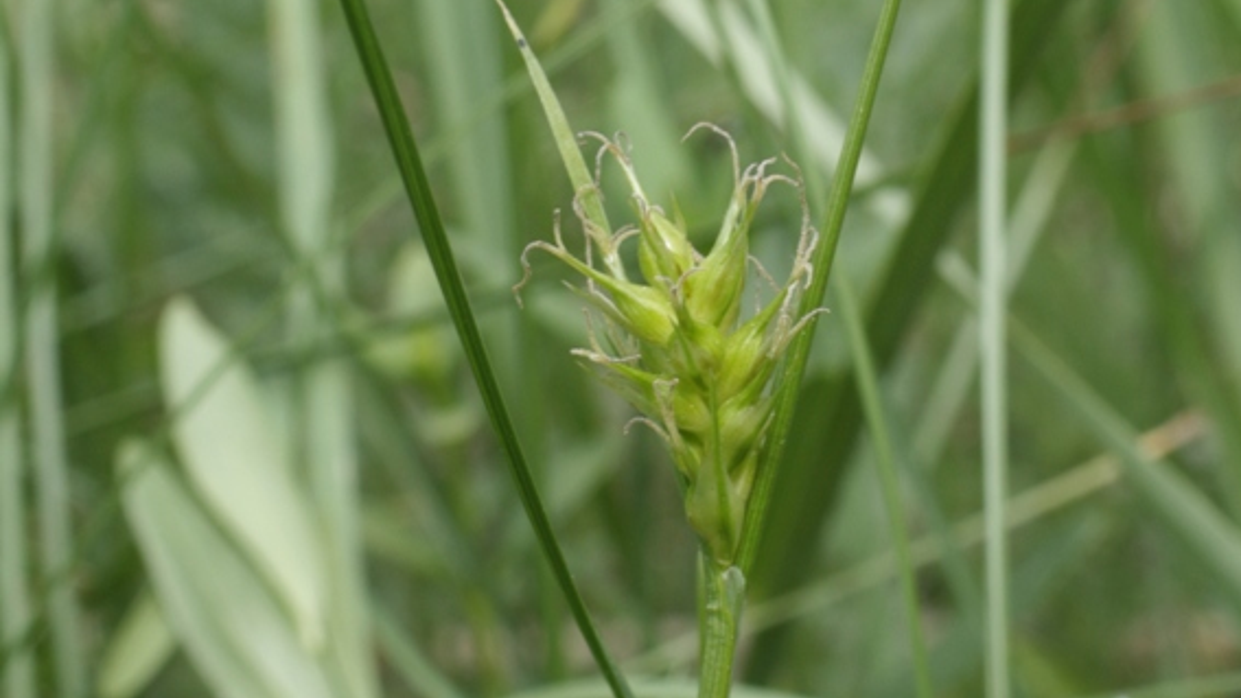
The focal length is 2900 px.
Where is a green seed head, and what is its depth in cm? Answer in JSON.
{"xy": [692, 342], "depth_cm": 8.9}
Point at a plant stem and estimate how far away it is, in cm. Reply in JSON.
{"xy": [852, 136], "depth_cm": 8.5}
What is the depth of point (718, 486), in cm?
8.9
